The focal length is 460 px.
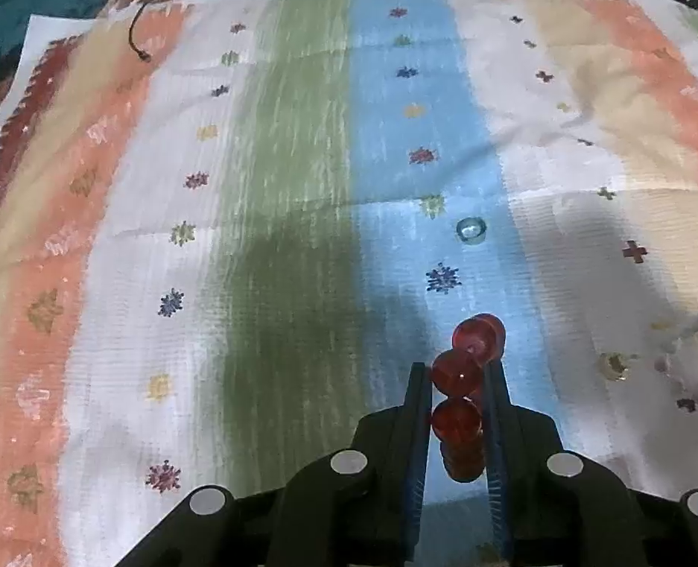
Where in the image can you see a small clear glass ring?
(470, 228)

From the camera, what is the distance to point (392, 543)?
6.7 cm

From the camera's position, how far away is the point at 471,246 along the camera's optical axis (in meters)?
0.31

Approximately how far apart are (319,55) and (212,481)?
1.318ft

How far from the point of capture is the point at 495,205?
0.32m

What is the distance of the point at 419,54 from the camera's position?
0.42 m

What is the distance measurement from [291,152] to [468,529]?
30.5 centimetres

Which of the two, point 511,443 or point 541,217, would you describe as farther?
point 541,217

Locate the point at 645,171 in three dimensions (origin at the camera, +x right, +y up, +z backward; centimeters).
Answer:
(24.7, 9.6, -31.9)

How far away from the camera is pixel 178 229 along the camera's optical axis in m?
0.34

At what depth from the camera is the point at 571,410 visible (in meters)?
0.24

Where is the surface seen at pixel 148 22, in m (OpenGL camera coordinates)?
(-0.302, 0.348, -0.523)

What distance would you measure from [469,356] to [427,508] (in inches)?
5.75

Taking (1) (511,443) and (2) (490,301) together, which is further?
(2) (490,301)

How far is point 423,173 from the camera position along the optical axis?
34.3 centimetres

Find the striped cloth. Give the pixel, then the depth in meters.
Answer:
(299,223), 0.330 meters

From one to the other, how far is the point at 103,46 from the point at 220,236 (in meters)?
0.43

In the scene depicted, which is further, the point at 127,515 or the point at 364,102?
the point at 364,102

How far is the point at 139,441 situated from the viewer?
0.843ft

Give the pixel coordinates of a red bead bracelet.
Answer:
(464, 394)
